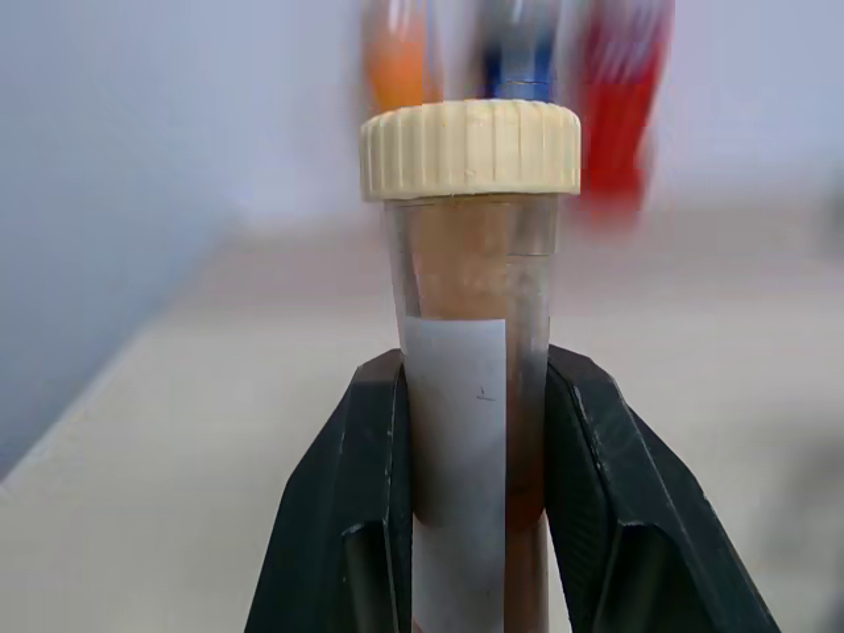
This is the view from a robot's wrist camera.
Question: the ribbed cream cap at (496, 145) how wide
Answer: 1.2 cm

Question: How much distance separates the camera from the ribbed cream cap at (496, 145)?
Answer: 6.6 cm

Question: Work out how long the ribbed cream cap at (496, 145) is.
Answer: 3.2 cm

